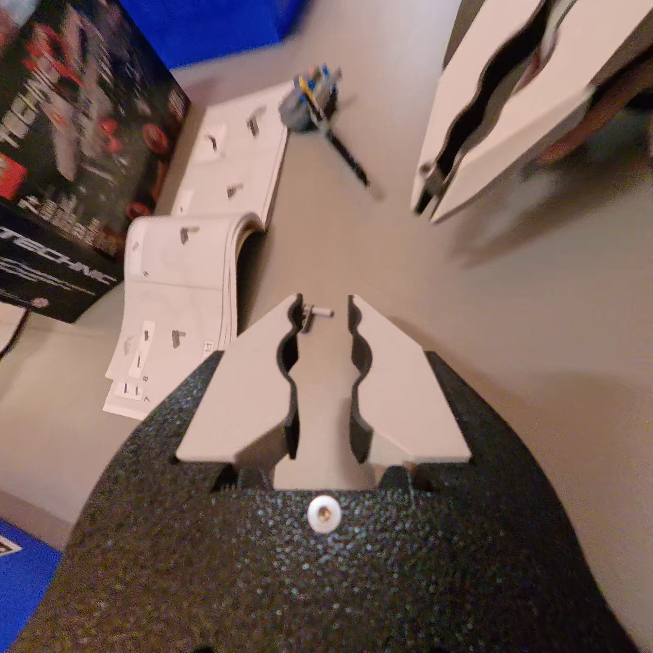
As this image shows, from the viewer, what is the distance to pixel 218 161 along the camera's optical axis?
1.026 ft

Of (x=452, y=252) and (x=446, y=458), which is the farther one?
(x=452, y=252)

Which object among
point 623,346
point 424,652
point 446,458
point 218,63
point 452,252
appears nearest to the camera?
point 424,652

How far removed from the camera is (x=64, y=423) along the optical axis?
259 millimetres

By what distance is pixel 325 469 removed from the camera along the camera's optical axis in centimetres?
17.5

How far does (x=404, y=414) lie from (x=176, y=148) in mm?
431

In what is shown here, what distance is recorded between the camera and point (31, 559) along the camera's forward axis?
0.20 m

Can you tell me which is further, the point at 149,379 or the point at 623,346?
the point at 149,379

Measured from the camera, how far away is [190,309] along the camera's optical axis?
23.9 centimetres

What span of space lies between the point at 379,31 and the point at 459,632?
457mm

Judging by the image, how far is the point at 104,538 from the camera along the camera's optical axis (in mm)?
50

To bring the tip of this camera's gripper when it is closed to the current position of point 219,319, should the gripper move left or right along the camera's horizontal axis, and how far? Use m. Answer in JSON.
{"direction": "left", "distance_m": 0.088}

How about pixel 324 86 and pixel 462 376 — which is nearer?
pixel 462 376

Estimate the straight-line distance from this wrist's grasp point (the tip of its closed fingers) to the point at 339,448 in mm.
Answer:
97

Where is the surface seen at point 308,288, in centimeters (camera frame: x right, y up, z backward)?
(-1.5, 3.1, -22.3)

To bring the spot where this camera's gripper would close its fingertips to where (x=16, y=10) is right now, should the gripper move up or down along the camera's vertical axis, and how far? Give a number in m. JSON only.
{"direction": "up", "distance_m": 0.241}

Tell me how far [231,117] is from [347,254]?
0.854 feet

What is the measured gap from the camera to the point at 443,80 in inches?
5.08

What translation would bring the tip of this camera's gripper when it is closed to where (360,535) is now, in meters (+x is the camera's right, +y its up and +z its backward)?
(0.006, -0.051, 0.105)

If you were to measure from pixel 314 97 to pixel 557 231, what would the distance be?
23.4 centimetres

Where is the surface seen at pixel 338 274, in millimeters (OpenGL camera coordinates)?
(9, 41, -219)

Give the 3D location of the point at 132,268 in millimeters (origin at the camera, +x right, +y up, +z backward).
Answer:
(-184, 55, -260)

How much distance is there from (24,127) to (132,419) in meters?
0.25

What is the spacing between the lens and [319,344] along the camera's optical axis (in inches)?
8.05

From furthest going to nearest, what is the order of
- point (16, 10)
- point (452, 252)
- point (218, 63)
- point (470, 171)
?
point (218, 63) → point (16, 10) → point (452, 252) → point (470, 171)

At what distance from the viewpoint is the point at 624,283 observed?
158mm

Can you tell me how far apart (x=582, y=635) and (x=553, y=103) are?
0.498ft
